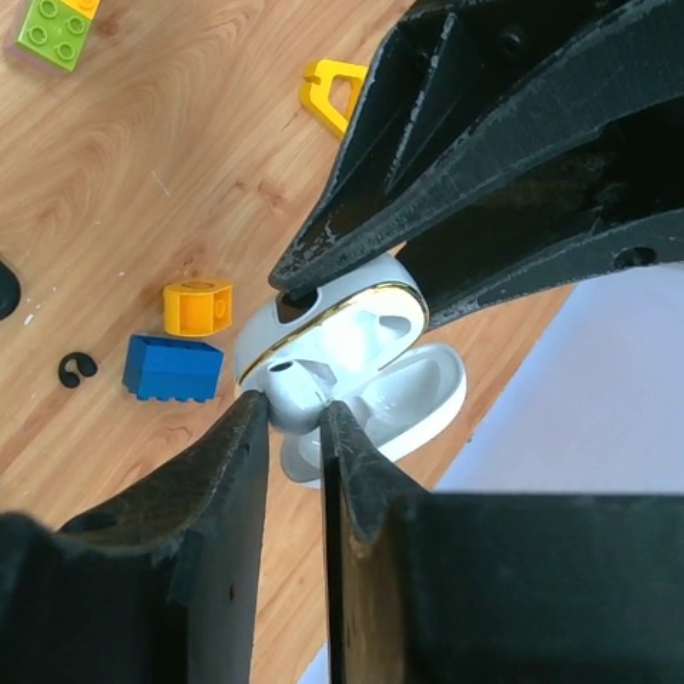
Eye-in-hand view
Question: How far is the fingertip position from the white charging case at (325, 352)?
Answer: 17 mm.

